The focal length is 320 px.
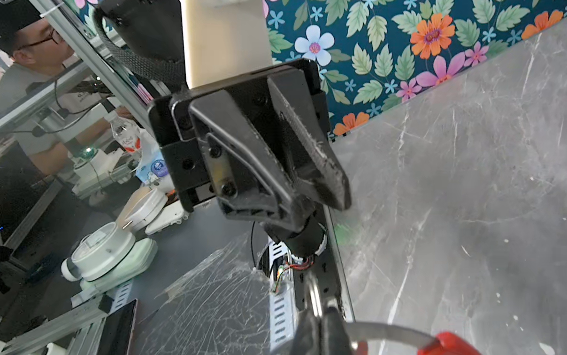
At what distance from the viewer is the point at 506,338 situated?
0.336 metres

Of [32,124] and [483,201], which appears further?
[32,124]

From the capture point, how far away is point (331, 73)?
2.334 feet

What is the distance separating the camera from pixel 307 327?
0.278 feet

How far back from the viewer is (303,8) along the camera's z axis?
2.055ft

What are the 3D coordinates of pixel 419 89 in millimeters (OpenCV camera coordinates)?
(340, -207, 738)

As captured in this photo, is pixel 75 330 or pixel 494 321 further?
pixel 75 330

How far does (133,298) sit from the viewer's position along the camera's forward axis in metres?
0.710

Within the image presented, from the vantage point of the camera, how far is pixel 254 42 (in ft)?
0.580

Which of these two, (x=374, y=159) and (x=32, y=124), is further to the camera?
(x=32, y=124)

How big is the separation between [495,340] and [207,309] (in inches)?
17.13

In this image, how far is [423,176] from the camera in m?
0.525

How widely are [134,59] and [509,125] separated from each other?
1.823ft

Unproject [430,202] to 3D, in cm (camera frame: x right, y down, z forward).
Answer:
(23.5, 3.6, 48.5)

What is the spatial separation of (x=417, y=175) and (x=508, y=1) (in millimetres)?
458

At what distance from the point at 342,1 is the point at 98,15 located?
538 mm

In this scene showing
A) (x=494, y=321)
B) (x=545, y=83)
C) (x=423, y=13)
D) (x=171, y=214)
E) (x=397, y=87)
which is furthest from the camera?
(x=171, y=214)

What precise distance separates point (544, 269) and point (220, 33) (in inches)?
16.61

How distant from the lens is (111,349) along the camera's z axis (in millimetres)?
631

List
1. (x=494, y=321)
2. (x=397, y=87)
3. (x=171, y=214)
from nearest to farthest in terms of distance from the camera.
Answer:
(x=494, y=321), (x=397, y=87), (x=171, y=214)

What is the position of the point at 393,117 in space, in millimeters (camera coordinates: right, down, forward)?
(244, -125, 662)

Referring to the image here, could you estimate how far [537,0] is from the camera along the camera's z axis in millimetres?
618

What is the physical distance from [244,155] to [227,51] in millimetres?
66
